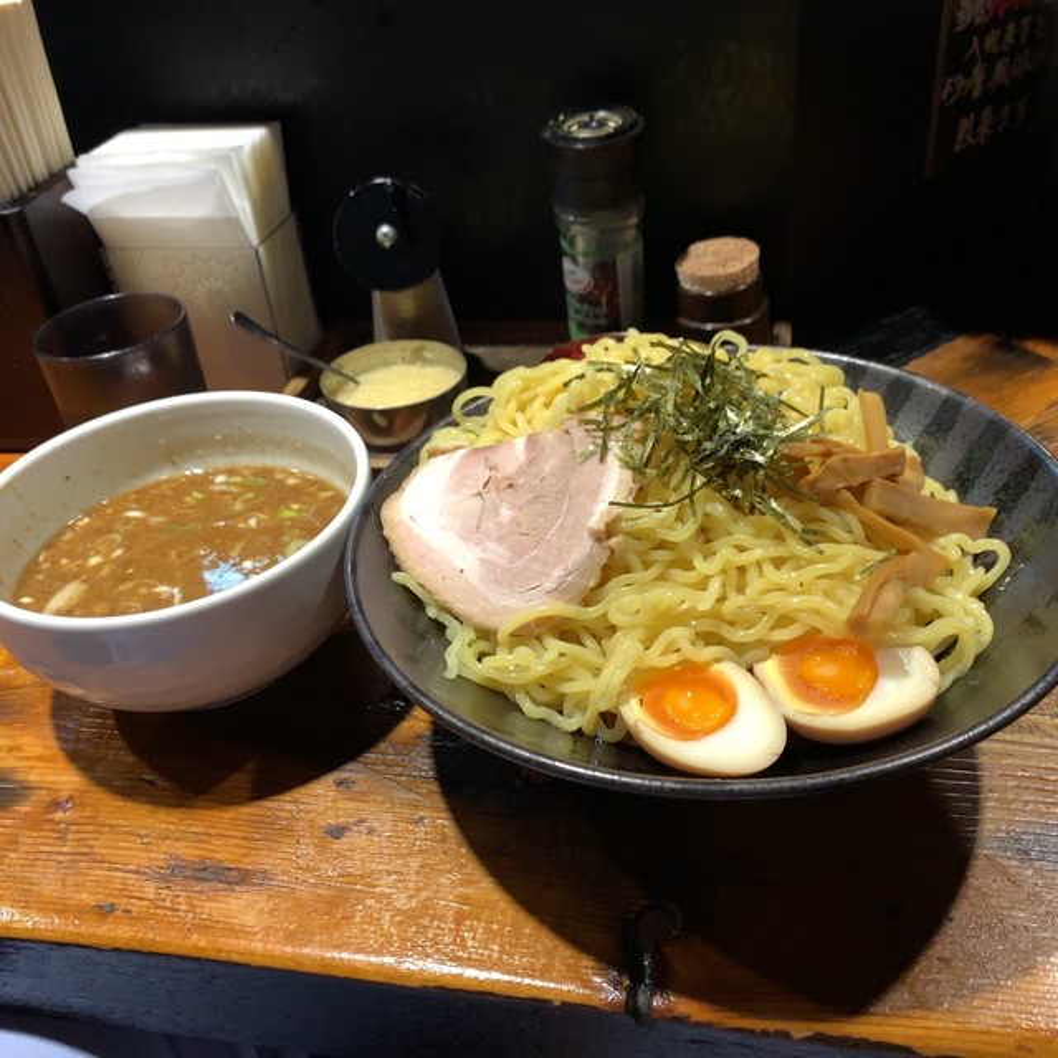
the soft-boiled egg half at pixel (848, 686) longest dimension: 5 cm
the napkin dispenser span across: 9 cm
estimated width of the pepper grinder at pixel (395, 260): 4 cm
object length the yellow ramen noodle at pixel (698, 561): 20 cm
distance camera to the yellow ramen noodle at pixel (698, 561): 49 cm
